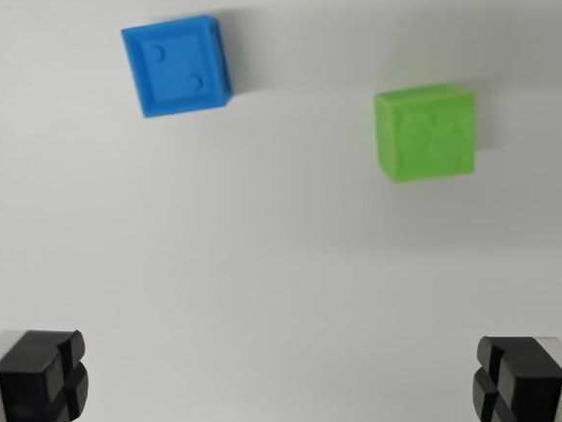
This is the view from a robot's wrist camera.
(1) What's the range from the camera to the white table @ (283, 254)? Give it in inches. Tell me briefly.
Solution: Measured from the camera, the white table @ (283, 254) is 15.9 inches away.
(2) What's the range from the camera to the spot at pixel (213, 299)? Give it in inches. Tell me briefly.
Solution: Measured from the camera, the spot at pixel (213, 299) is 16.5 inches away.
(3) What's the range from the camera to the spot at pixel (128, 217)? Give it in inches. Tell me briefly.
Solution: Measured from the camera, the spot at pixel (128, 217) is 15.6 inches away.
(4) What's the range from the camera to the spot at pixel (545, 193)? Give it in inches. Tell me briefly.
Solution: Measured from the camera, the spot at pixel (545, 193) is 15.2 inches away.
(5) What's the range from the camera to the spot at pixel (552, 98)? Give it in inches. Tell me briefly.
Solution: Measured from the camera, the spot at pixel (552, 98) is 14.3 inches away.
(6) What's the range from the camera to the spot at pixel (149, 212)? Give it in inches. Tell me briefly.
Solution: Measured from the camera, the spot at pixel (149, 212) is 15.5 inches away.
